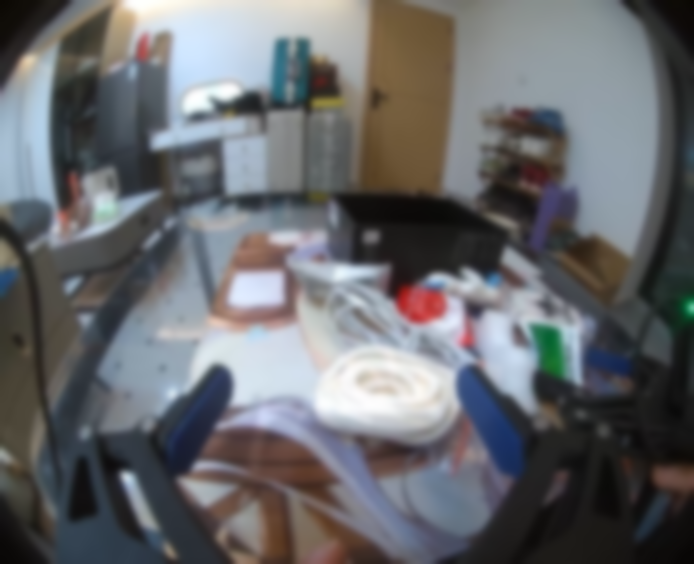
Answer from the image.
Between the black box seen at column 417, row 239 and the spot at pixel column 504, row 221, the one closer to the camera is the black box seen at column 417, row 239.
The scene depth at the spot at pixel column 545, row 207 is forty-six inches.
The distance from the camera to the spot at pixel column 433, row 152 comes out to ninety-six inches.
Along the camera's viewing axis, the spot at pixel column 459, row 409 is five inches out.
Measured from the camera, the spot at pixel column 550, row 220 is forty-five inches away.
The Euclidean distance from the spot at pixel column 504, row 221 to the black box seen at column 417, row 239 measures forty-eight inches.
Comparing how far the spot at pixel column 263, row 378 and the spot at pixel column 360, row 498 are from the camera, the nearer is the spot at pixel column 360, row 498.
